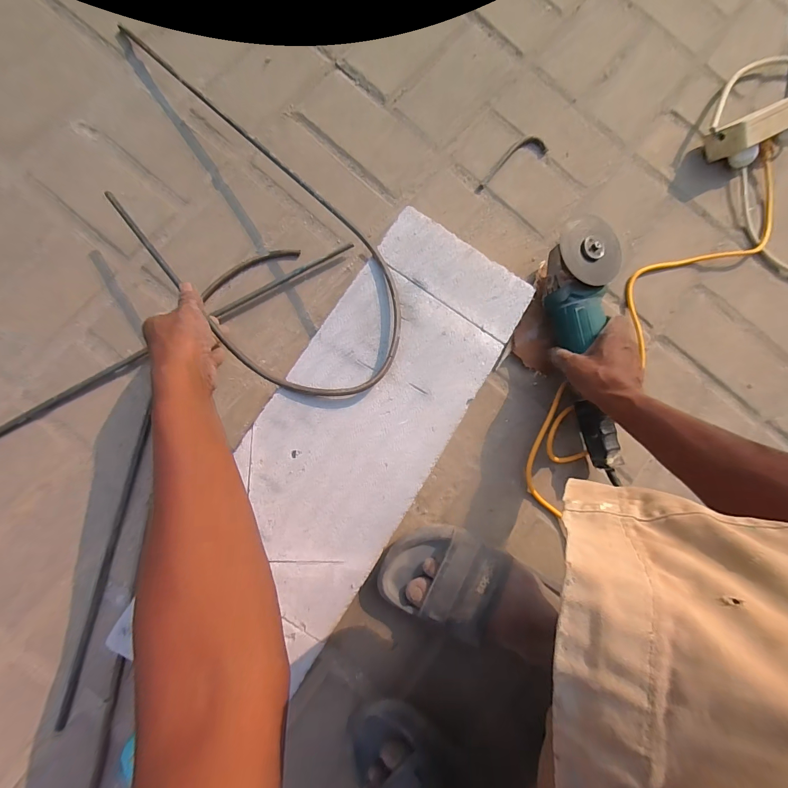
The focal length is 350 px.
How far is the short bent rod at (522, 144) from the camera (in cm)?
55.2
